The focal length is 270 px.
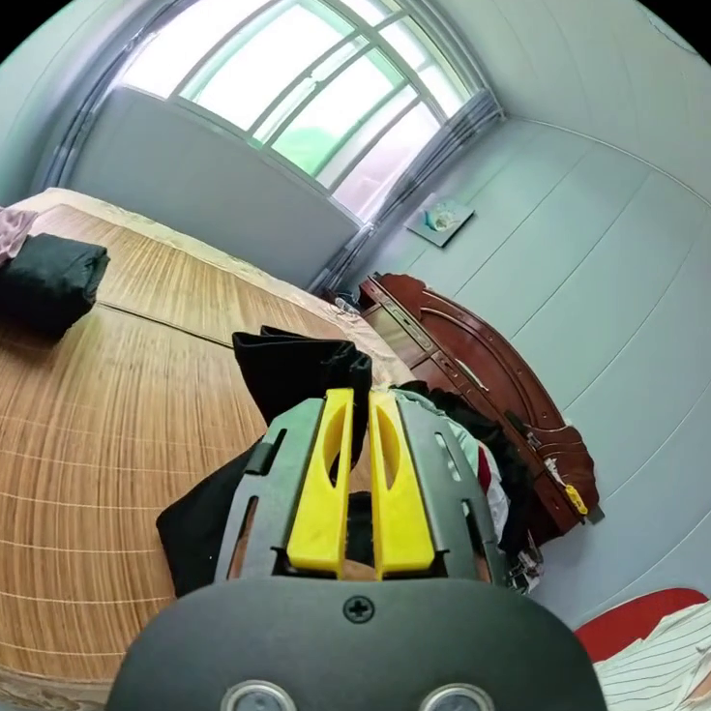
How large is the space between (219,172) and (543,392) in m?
2.691

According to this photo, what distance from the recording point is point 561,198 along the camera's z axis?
1627 millimetres

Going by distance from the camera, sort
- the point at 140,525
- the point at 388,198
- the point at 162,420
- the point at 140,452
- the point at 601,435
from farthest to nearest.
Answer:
the point at 388,198
the point at 601,435
the point at 162,420
the point at 140,452
the point at 140,525

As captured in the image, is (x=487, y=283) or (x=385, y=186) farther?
(x=385, y=186)

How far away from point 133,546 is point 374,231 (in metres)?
3.023

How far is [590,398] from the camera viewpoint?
1.250 metres

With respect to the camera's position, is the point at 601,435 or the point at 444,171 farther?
the point at 444,171

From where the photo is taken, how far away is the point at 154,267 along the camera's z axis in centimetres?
81.5

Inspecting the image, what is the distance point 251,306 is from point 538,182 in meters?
2.460

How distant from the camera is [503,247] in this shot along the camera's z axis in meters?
1.920

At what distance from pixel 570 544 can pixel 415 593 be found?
6.158 feet

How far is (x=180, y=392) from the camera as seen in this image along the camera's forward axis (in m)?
0.515

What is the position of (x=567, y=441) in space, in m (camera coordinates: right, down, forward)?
(1.194, 0.437, 1.203)

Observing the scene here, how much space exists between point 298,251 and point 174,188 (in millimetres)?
1257

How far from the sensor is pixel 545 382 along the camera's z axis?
4.857 feet

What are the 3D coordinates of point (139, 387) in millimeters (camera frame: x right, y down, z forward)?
(-430, 47, 444)

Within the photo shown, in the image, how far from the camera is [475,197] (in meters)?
2.222

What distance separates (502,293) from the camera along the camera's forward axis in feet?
6.065

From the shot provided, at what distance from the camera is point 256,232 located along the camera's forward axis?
217.2 cm

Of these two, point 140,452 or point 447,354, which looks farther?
point 447,354

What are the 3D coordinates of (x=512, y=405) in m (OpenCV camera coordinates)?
(0.955, 0.279, 1.482)

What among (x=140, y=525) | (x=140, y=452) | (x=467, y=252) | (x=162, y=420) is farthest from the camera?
(x=467, y=252)

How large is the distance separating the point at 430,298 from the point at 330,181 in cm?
146.5
